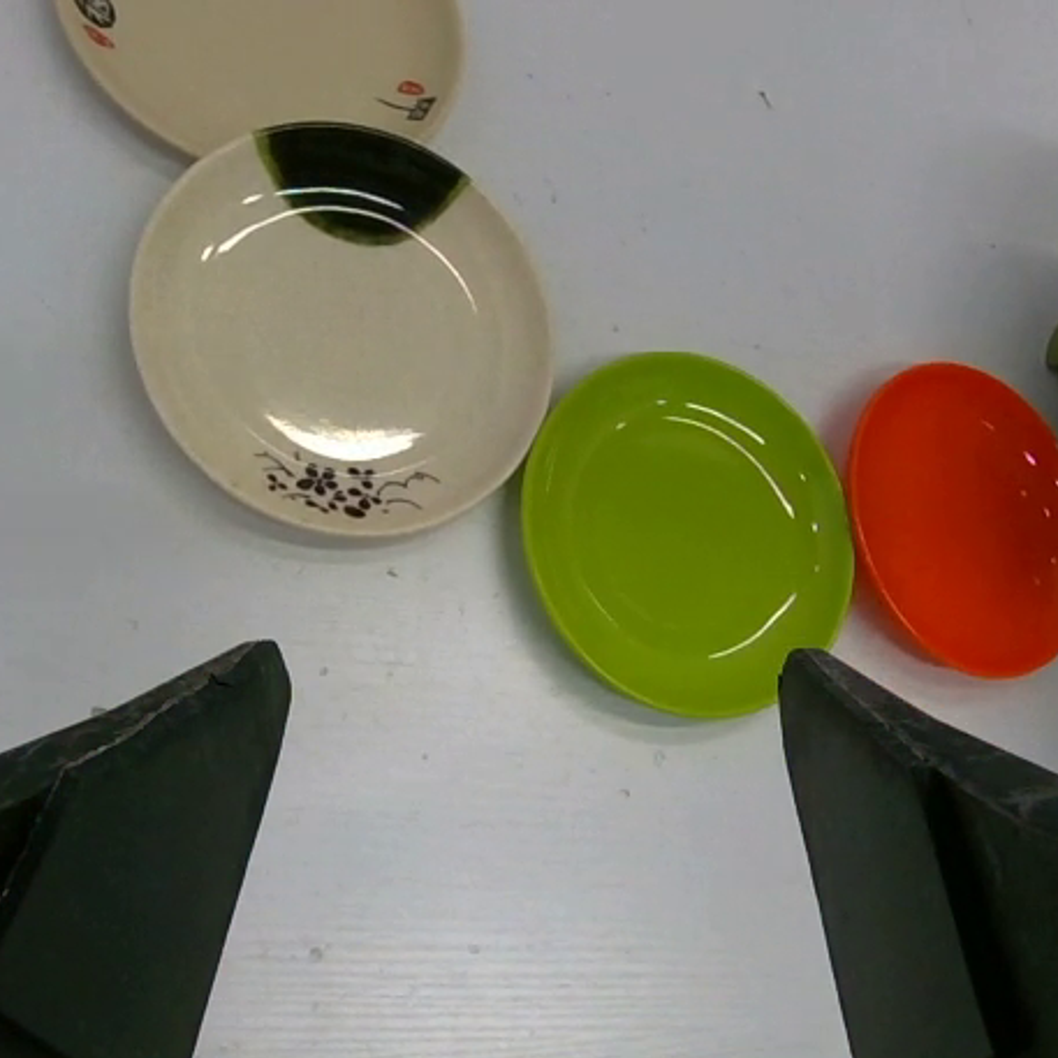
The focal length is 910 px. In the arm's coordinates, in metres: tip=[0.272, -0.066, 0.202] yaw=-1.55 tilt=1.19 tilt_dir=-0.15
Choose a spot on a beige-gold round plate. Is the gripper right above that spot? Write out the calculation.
Beige-gold round plate: at (204, 70)
Going straight down, the gripper lands at: (340, 745)
Gap right in the picture ≈ -0.071 m
Gap up in the picture ≈ 0.250 m
Picture right, in the arm's axes = (cos(yaw), sin(yaw)) = (cos(-1.55), sin(-1.55)) = (0.021, -1.000)
Picture up, in the arm's axes = (-sin(yaw), cos(yaw)) = (1.000, 0.021)
Move = gap right * picture right + gap up * picture up = -0.071 * (0.021, -1.000) + 0.250 * (1.000, 0.021) = (0.249, 0.076) m
Goal = tip + move = (0.272, -0.066) + (0.249, 0.076) = (0.521, 0.010) m
Length of the move = sqrt(0.249^2 + 0.076^2) = 0.260 m
Lined up (within 0.02 m)? 0.260 >= 0.02, so no
